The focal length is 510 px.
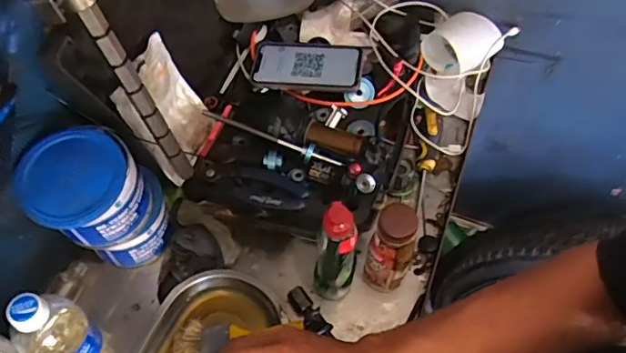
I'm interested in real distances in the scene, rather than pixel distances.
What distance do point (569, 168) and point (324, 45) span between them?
0.605 meters

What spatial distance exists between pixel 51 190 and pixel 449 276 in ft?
2.851

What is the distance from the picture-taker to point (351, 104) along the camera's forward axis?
2.278 feet

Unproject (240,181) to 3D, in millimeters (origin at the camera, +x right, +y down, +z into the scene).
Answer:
(-92, 6, 654)

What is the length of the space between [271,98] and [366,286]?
290 mm

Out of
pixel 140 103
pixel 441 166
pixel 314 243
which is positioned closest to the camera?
pixel 140 103

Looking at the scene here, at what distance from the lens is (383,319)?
0.617 meters

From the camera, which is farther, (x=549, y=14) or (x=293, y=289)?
(x=549, y=14)

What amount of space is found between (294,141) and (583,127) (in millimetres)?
601

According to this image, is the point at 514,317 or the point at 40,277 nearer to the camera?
the point at 514,317

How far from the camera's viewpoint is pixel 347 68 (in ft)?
2.264

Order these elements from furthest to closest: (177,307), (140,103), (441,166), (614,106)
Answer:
(614,106), (441,166), (177,307), (140,103)

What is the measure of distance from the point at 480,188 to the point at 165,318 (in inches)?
32.11

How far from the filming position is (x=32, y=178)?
0.488 metres

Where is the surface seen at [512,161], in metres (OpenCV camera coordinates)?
(0.414, -0.031, 1.060)

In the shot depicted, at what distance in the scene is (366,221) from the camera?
0.614 meters

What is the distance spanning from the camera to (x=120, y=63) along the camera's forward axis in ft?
1.592

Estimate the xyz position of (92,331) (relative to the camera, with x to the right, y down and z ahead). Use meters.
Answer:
(-0.230, 0.162, 0.534)

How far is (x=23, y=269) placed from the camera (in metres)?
0.599

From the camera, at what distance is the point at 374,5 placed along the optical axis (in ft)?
2.491

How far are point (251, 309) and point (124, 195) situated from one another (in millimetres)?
209

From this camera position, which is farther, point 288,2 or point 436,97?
point 436,97

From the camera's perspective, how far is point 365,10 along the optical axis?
76.4cm
